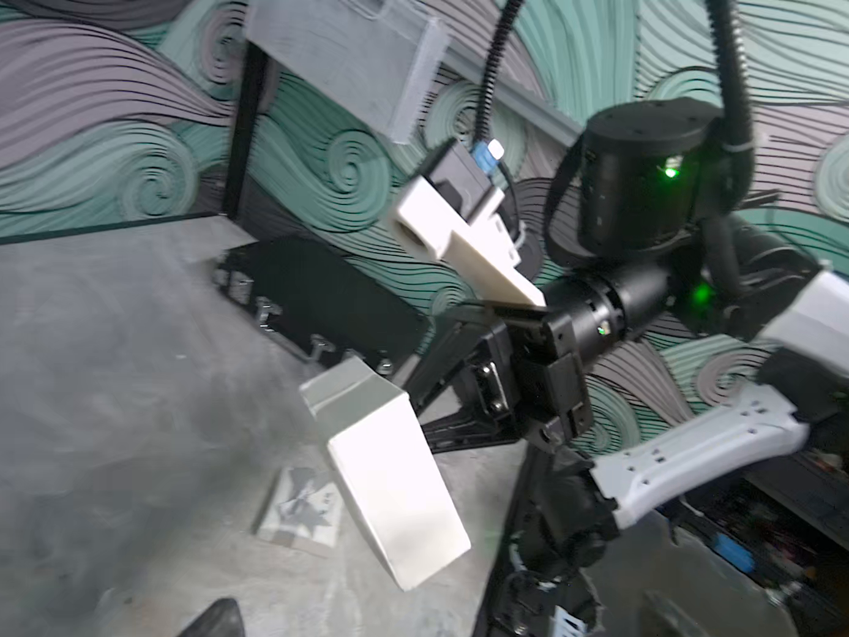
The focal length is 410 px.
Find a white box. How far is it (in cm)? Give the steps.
Position in the image: (398, 501)
Opposite edges: (342, 489), (429, 452)
Span in the image = √((429 − 342)² + (489 − 452)²) = 95 px
True span ≈ 3.5 cm
Distance from the camera = focal length × true span / span in the image = 410 × 3.5 / 95 = 15.1 cm
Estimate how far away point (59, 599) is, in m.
0.30
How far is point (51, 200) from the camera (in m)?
0.56
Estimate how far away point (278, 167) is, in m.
0.78
